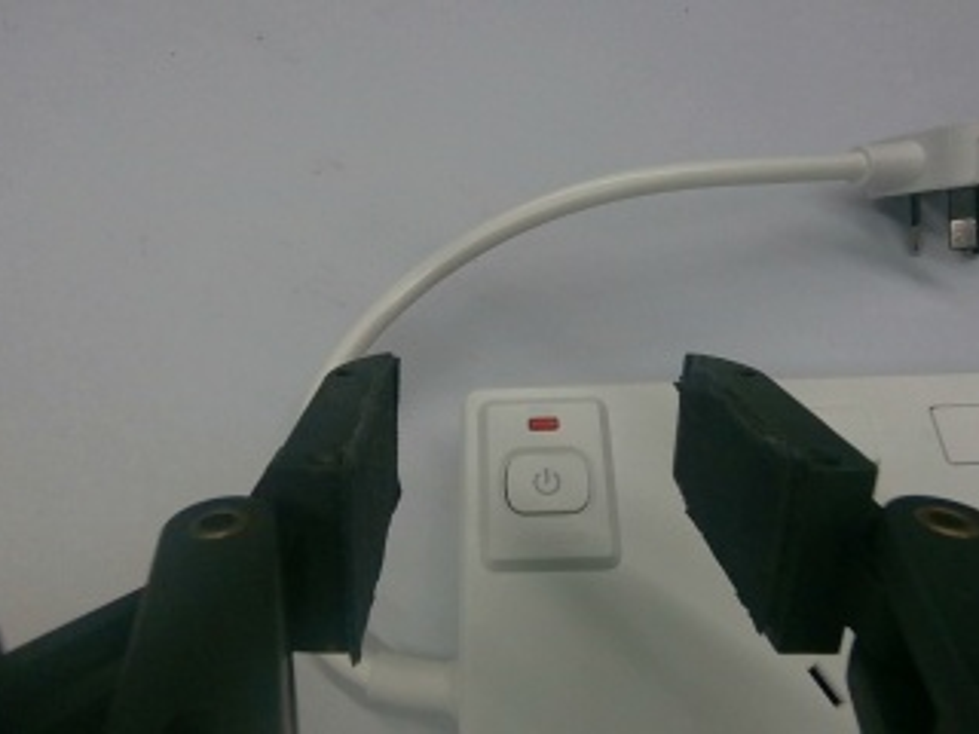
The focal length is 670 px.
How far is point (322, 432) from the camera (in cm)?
7.9
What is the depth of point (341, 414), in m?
0.08
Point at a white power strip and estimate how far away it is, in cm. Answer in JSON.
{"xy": [613, 646], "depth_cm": 13.2}
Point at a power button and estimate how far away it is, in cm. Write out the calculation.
Pixel: (546, 472)
Edge pixels: (506, 481), (588, 481)
Span in pixels = 588 - 506 = 82 px
Actual span ≈ 1.8 cm
Depth = focal length · actual span / span in pixels = 670 · 1.8 / 82 = 14.7 cm
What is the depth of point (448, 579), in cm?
16.3
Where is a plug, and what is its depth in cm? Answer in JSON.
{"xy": [949, 160], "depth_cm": 17.4}
